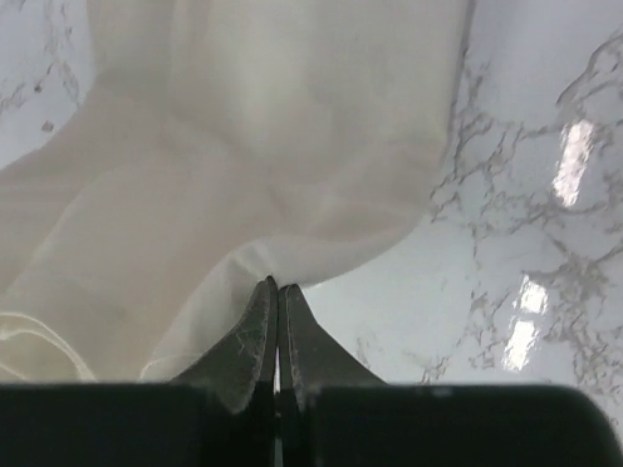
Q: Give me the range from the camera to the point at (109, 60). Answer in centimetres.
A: 27.6
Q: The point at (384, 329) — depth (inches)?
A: 10.5
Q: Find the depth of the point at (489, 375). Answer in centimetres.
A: 25.4
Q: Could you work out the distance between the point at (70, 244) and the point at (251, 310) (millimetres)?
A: 95
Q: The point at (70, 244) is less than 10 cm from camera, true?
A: No.
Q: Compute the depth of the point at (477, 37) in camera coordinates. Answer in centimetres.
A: 21.1
